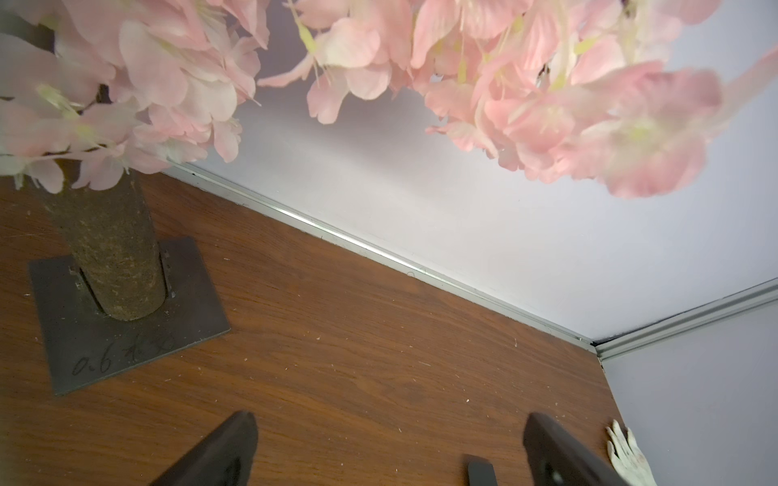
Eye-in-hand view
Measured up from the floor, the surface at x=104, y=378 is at 0.000 metres.
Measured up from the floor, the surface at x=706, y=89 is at 0.373 metres.
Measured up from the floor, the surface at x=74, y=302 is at 0.000 metres.
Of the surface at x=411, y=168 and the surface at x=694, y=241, the surface at x=694, y=241 is higher.
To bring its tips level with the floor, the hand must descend 0.268 metres.
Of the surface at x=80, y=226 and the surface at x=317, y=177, the surface at x=80, y=226 is higher.
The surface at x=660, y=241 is 0.261 metres above the floor.
